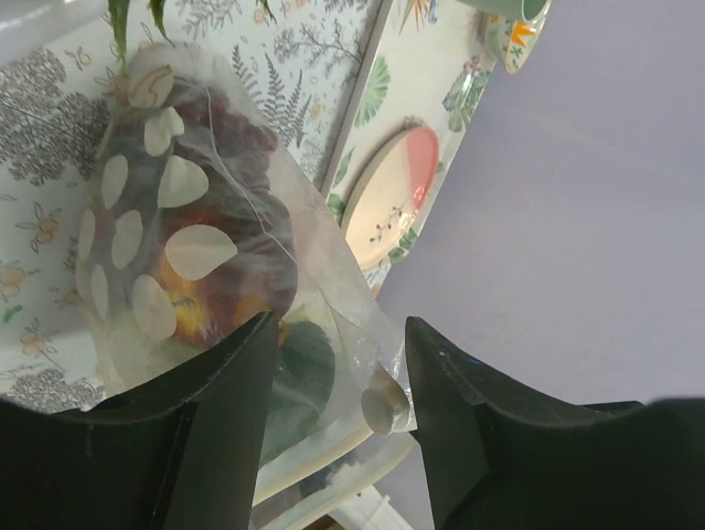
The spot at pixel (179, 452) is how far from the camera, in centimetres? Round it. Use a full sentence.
The spot at pixel (179, 452) has a depth from the camera of 6 cm.
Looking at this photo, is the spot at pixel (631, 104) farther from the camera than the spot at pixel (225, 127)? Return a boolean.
true
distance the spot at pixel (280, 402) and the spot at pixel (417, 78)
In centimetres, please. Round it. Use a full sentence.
Taking depth into account, the spot at pixel (280, 402) and the spot at pixel (417, 78) are 43 cm apart.
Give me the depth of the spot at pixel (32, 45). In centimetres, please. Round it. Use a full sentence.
The camera is separated from the spot at pixel (32, 45) by 21 cm.
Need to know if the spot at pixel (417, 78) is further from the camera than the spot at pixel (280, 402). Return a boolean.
true
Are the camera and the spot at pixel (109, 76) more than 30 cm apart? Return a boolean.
false
